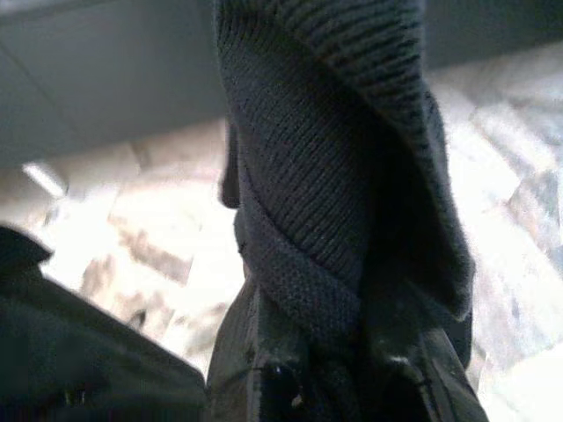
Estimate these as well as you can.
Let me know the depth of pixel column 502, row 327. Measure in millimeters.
Roughly 735mm.
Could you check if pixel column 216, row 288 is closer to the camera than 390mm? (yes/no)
No.
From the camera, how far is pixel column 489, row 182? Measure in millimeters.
Roughly 924mm.
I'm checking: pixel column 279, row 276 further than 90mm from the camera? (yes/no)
No.
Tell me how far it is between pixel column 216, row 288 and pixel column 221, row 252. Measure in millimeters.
Roughly 97mm.
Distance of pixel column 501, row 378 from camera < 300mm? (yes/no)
No.
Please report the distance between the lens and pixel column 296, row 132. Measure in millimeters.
Roughly 59mm.
